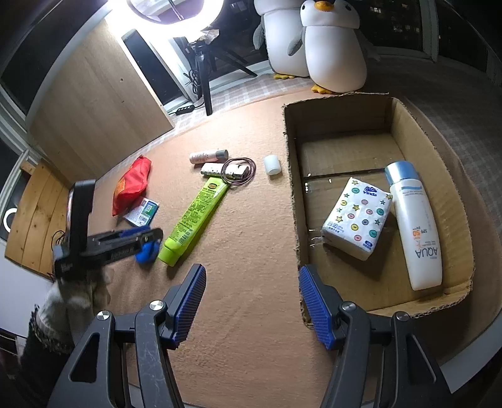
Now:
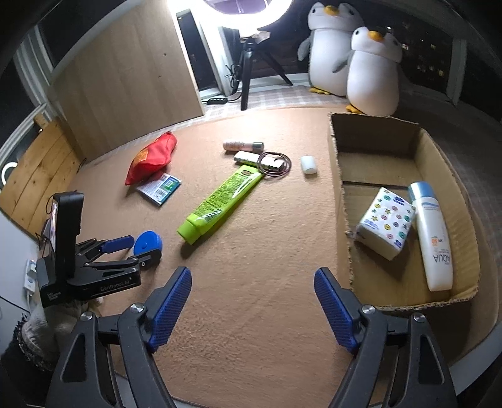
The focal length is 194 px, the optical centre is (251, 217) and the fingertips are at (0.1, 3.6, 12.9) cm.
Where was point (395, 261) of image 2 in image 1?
[372, 260]
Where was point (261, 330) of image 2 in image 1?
[241, 339]
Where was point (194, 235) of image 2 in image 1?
[172, 258]
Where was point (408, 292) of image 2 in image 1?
[389, 291]
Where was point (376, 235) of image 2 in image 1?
[341, 238]
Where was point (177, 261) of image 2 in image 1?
[165, 282]
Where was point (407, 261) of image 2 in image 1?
[386, 257]
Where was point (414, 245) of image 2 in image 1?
[395, 237]
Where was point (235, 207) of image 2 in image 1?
[206, 224]
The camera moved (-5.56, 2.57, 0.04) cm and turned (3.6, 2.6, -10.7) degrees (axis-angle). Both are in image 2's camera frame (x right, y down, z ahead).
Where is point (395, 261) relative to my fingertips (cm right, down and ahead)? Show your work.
Same point in image 1: (372, 260)
Lens distortion: too large to triangulate
Estimated depth ≈ 16.8 cm
Right of the camera ≈ 16.0 cm
Down from the camera ≈ 4.9 cm
From the fingertips = (right, down, depth) - fingertips = (16.0, 4.9, 16.8) - (0.1, 3.6, 12.9) = (15.9, 1.3, 3.9) cm
Is that point where the fingertips would close? no
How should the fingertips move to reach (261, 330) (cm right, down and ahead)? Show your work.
Same point in image 1: (241, 339)
Lens distortion: too large to triangulate
Estimated depth ≈ 17.4 cm
Right of the camera ≈ 1.0 cm
Down from the camera ≈ 11.6 cm
From the fingertips = (right, down, depth) - fingertips = (1.0, 11.6, 17.4) - (0.1, 3.6, 12.9) = (0.9, 8.0, 4.5) cm
Is that point where the fingertips would close? no
